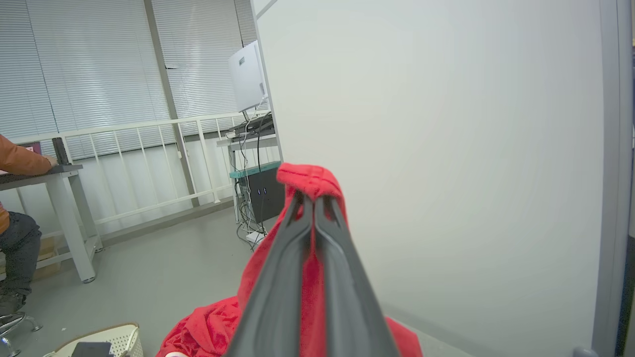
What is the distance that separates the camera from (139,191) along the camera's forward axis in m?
1.98

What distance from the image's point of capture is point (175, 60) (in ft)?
6.60

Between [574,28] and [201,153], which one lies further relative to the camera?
[201,153]

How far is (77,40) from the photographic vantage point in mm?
1661

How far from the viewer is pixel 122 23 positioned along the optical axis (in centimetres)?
179.6

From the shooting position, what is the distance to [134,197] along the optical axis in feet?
6.45

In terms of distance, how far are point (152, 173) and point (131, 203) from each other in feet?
0.95

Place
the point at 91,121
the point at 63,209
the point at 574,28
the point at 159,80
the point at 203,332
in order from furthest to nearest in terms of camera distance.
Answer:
the point at 159,80
the point at 91,121
the point at 63,209
the point at 203,332
the point at 574,28

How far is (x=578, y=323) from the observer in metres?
0.32

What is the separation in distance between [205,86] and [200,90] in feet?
0.20

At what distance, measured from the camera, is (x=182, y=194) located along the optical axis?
2156mm

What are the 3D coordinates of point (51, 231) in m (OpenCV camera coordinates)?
(-1.857, 0.392, 1.607)

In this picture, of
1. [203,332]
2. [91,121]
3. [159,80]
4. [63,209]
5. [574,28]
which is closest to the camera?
[574,28]

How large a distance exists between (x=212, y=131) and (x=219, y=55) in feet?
2.27

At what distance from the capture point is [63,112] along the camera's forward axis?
167.0cm

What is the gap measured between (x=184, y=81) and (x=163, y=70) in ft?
0.56

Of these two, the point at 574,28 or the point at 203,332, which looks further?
the point at 203,332

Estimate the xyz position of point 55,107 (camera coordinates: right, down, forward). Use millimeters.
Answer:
(-1857, -483, 1635)

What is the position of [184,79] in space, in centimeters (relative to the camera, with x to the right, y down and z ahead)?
(-112.8, -82.5, 205.8)

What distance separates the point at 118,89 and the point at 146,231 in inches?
45.39

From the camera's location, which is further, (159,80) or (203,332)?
(159,80)

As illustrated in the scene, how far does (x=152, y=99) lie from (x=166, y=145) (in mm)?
387

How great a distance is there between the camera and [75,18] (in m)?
1.64
